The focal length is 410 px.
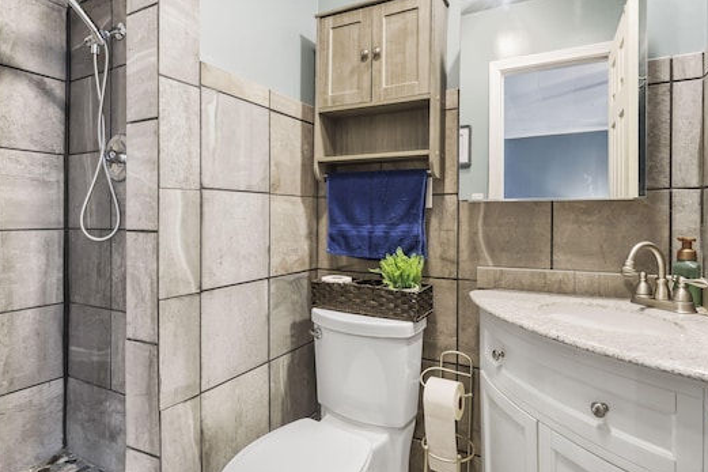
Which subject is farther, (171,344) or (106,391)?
(106,391)

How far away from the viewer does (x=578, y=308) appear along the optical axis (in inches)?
49.9

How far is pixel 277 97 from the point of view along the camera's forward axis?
159cm

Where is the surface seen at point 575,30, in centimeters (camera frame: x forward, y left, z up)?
(136, -74, 69)

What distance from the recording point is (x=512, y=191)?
146cm

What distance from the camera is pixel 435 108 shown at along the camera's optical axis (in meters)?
1.50

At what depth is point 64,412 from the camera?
178cm

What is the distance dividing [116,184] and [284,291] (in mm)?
787

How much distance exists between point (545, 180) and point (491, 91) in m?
0.38

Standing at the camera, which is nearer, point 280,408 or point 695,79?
point 695,79

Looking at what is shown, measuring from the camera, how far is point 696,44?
123 centimetres

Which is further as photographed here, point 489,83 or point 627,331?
point 489,83

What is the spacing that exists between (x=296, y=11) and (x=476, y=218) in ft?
3.74

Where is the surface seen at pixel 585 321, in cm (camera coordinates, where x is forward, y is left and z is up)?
(117, -65, -24)

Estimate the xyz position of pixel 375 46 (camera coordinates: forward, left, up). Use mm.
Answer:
(1559, -84, 726)

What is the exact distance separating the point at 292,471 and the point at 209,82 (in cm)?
119

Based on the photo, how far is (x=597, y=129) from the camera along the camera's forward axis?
1.33 metres

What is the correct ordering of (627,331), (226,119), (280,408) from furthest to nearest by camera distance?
(280,408) > (226,119) > (627,331)

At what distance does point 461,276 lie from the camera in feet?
5.20

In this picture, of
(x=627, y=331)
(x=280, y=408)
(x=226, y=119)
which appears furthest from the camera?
(x=280, y=408)

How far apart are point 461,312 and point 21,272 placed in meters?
1.71

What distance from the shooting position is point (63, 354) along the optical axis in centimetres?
176

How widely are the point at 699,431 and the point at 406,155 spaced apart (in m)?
1.10
